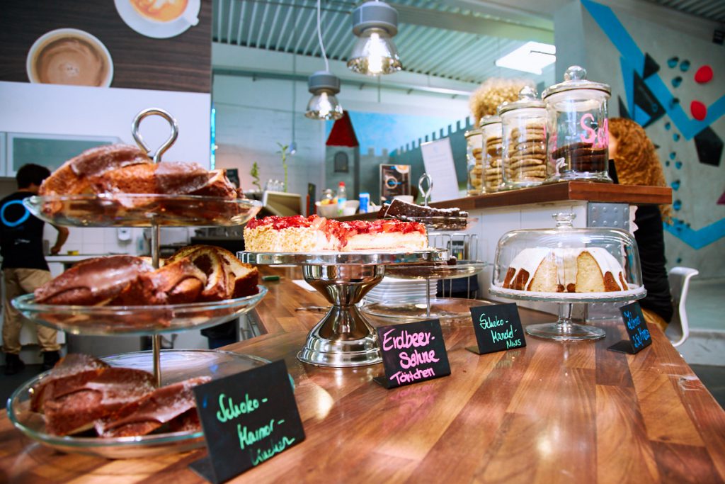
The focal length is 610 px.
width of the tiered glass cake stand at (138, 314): 26.9 cm.
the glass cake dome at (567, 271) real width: 26.5 cm.
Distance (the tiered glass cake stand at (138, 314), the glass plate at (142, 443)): 12.2 cm.
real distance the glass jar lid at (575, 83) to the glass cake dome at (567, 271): 44.4 cm.
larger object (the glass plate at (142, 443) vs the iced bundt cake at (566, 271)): The glass plate.
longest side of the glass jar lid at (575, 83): 13.9 cm.
